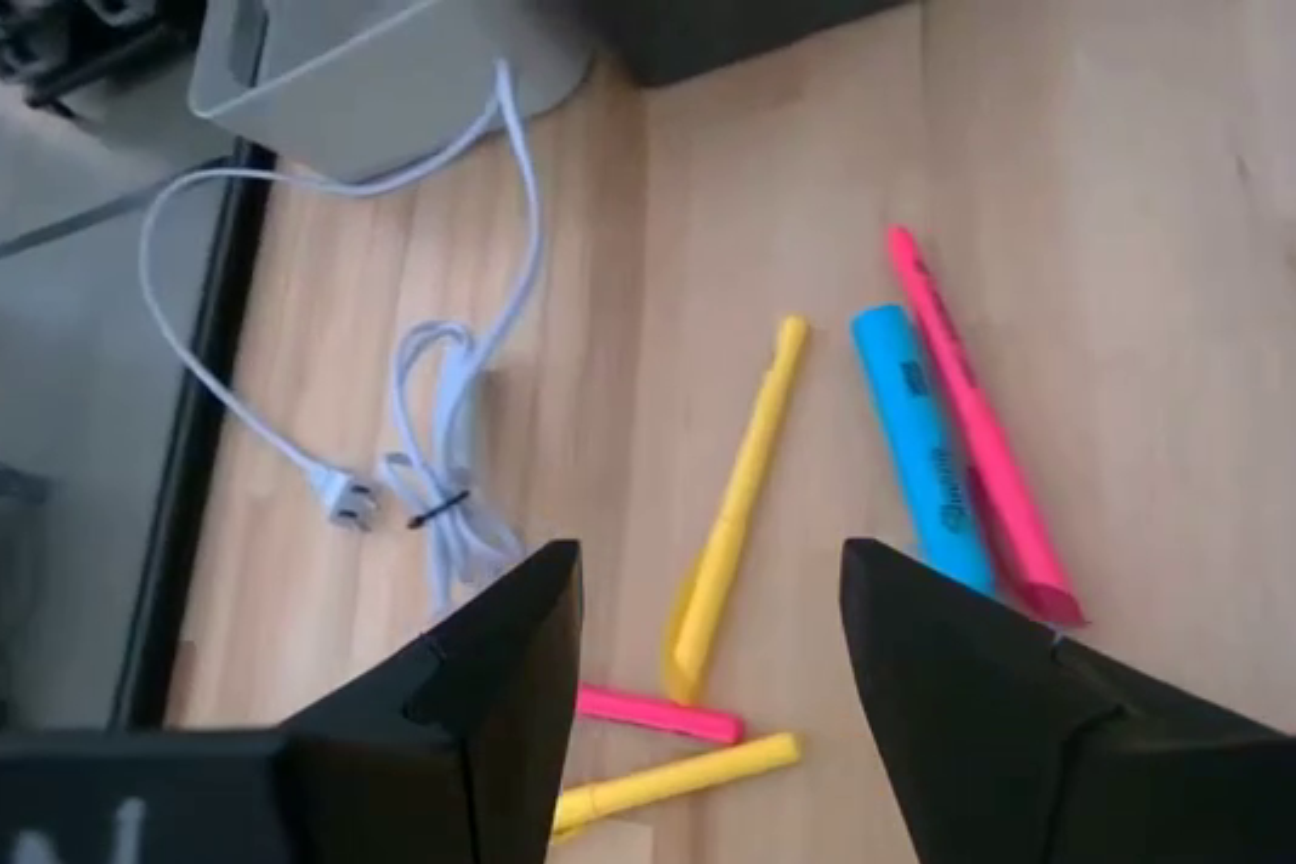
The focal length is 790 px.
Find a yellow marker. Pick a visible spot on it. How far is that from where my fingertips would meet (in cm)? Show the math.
Where the fingertips would meet: pixel (720, 581), depth ≈ 11.0 cm
Yellow marker: pixel (702, 593), depth ≈ 26.4 cm
Forward = object depth - fingertip depth = 26.4 - 11.0 = 15.4 cm
Right of the fingertips ≈ 0.9 cm
Down from the fingertips ≈ 3.1 cm
Straight-line distance = sqrt(forward^2 + right^2 + down^2) = sqrt(15.4^2 + 0.9^2 + 3.1^2) = 15.7 cm
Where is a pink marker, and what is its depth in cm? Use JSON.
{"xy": [1047, 595], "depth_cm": 21.2}
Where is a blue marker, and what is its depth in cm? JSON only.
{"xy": [908, 404], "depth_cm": 23.7}
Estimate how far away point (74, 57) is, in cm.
261.8
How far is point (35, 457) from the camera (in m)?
2.37
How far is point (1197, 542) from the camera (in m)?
0.21
